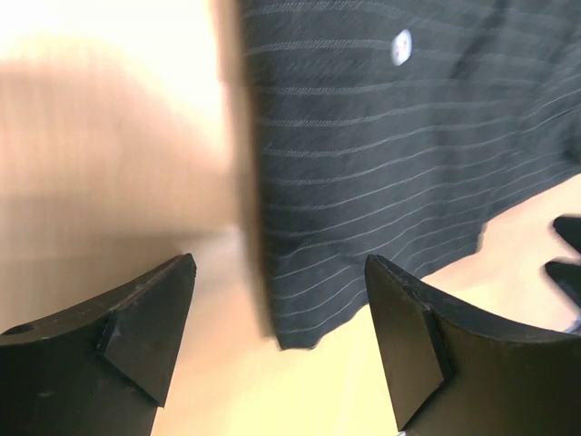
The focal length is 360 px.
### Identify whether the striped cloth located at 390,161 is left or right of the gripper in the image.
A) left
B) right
B

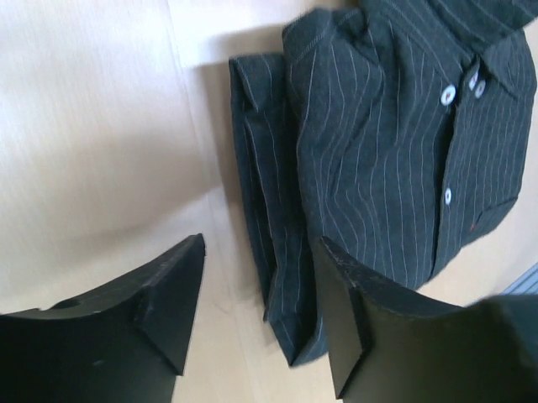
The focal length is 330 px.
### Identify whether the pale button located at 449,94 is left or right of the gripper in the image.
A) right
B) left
A

